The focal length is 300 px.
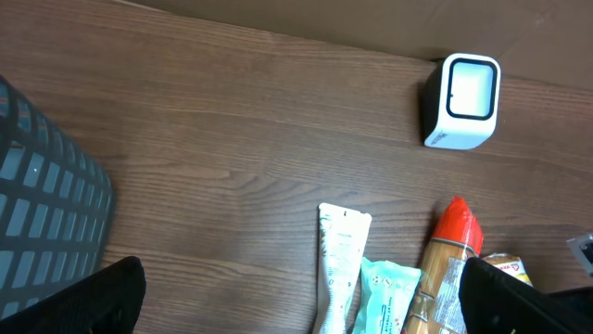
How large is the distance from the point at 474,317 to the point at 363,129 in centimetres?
41.1

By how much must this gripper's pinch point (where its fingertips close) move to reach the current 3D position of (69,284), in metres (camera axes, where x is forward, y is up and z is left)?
(0.198, -0.081, 0.223)

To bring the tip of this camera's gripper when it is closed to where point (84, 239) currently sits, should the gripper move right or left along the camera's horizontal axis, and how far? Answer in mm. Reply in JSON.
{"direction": "left", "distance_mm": 225}

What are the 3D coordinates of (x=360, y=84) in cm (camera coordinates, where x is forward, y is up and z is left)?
(50.4, 13.9, -10.6)

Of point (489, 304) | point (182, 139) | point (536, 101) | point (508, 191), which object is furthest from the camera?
point (536, 101)

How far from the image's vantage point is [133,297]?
0.289 feet

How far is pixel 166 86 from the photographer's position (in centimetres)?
46.8

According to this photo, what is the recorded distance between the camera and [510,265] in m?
0.396

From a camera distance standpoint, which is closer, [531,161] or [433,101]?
[433,101]

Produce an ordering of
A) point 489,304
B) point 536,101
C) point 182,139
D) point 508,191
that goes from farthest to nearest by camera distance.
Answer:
point 536,101
point 508,191
point 182,139
point 489,304

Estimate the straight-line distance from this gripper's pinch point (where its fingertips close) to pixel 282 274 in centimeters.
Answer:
32.8

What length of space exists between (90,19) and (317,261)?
1.731 feet

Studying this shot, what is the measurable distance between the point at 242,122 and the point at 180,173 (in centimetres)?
11.9

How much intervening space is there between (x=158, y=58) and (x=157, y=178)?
0.200 meters

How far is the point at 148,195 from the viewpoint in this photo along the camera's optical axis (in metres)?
0.416

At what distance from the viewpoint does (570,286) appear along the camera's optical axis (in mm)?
439

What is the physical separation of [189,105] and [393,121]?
32.4 centimetres

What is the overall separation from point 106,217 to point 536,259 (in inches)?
23.89

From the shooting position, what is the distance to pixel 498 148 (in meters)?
0.495

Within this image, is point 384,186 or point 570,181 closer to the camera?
point 384,186

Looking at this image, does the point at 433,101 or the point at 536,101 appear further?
the point at 536,101

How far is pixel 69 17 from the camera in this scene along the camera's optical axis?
0.486 metres

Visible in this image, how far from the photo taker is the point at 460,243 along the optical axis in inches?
15.23

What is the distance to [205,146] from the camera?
17.53 inches

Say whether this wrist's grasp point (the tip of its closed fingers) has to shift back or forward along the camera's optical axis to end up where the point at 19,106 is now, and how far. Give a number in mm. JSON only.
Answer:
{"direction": "forward", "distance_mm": 118}

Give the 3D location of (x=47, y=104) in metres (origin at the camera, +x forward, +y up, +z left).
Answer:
(0.439, 0.094, 0.369)

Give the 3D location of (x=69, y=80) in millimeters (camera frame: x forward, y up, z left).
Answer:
(454, 134, 349)
